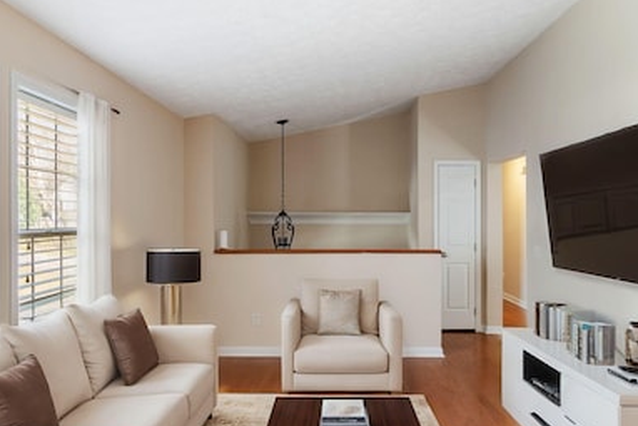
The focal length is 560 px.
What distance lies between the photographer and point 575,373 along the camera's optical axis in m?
2.99

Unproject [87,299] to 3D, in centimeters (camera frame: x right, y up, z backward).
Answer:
(-157, -59, -380)

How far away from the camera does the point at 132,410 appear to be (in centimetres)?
286

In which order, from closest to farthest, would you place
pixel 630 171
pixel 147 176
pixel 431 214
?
1. pixel 630 171
2. pixel 147 176
3. pixel 431 214

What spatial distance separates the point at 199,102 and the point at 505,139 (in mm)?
3263

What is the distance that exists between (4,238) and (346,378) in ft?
8.73

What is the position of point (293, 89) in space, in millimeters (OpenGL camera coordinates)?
(-256, 1241, -5589)

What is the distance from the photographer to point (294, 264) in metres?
5.74

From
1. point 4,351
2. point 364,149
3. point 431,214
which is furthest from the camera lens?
point 364,149

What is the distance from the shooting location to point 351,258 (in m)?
5.66

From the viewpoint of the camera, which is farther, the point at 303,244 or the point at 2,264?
the point at 303,244

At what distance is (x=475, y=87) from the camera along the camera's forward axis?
22.3ft

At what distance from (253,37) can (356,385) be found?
2764mm

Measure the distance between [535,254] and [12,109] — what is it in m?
4.24

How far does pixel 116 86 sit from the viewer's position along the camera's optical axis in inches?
170

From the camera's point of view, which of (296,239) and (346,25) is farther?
(296,239)

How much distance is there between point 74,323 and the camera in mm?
3233

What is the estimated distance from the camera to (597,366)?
3.11m

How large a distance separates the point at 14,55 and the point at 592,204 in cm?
360

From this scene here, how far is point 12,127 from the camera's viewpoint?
3.08 meters

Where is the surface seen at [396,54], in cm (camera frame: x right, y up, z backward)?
(70, 142, -495)

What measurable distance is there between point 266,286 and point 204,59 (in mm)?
2494

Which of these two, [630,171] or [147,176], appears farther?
[147,176]
